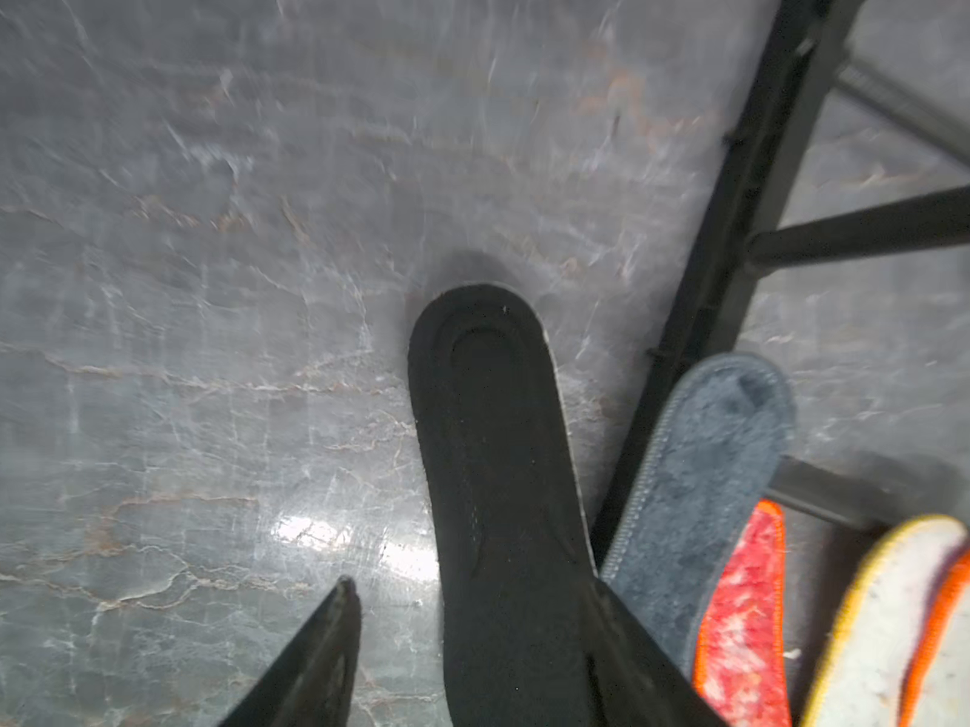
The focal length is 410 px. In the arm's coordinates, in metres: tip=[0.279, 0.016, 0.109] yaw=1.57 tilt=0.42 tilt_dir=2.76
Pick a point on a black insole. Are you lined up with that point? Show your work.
Black insole: pixel (485, 400)
Where the gripper would land: (434, 469)
Offset right in the picture ~ 0.022 m
Offset up in the picture ~ 0.030 m
Picture right, in the arm's axes = (cos(yaw), sin(yaw)) = (cos(1.57), sin(1.57)) = (0.001, 1.000)
Picture up, in the arm's axes = (-sin(yaw), cos(yaw)) = (-1.000, 0.001)
Move = offset right * picture right + offset up * picture up = 0.022 * (0.001, 1.000) + 0.030 * (-1.000, 0.001) = (-0.030, 0.022) m
New position = tip + move = (0.279, 0.016) + (-0.030, 0.022) = (0.249, 0.038) m
Distance to move = sqrt((-0.030)**2 + 0.022**2) = 0.037 m
Lined up (within 0.02 m)? 0.037 >= 0.02, so no
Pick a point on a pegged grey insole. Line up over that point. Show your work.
Pegged grey insole: pixel (724, 425)
Where the gripper would land: (434, 469)
Offset right in the picture ~ 0.118 m
Offset up in the picture ~ 0.021 m
Picture right, in the arm's axes = (cos(yaw), sin(yaw)) = (cos(1.57), sin(1.57)) = (0.001, 1.000)
Picture up, in the arm's axes = (-sin(yaw), cos(yaw)) = (-1.000, 0.001)
Move = offset right * picture right + offset up * picture up = 0.118 * (0.001, 1.000) + 0.021 * (-1.000, 0.001) = (-0.021, 0.118) m
New position = tip + move = (0.279, 0.016) + (-0.021, 0.118) = (0.258, 0.134) m
Distance to move = sqrt((-0.021)**2 + 0.118**2) = 0.120 m
Lined up before the move (within 0.02 m)? 0.120 >= 0.02, so no
